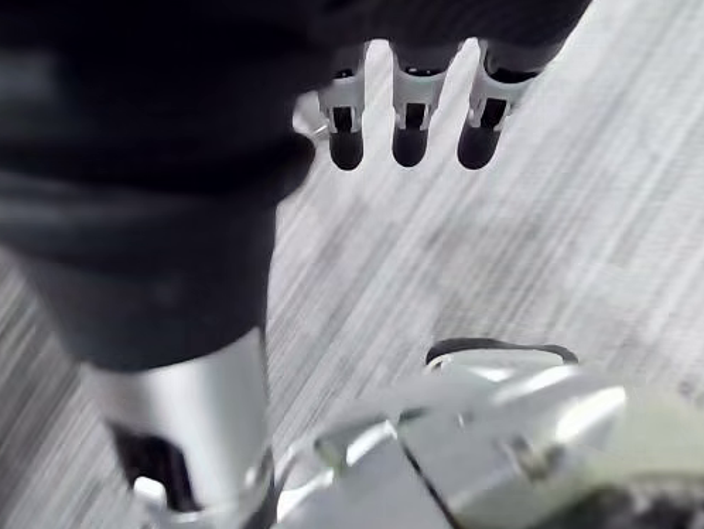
relative depth the point at (638, 263) wrt the point at (472, 440) (inches) = 15.8
est. distance the point at (132, 515) to the point at (472, 440) (inches) = 27.3
the point at (379, 26) distance from the point at (638, 263) (inches) = 24.8
the point at (307, 382) depth estimate (inches) = 25.2
the point at (252, 272) vs the point at (612, 429) farther = point at (612, 429)
camera range to the point at (132, 515) (inches) = 25.7
